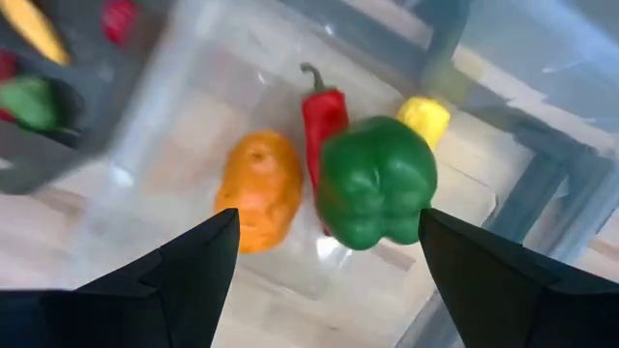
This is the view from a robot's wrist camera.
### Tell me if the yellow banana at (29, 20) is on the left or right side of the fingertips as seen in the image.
Left.

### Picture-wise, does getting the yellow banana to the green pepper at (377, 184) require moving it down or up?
Down.

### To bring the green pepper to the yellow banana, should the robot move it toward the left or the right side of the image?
Left.

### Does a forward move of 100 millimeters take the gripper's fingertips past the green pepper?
Yes.

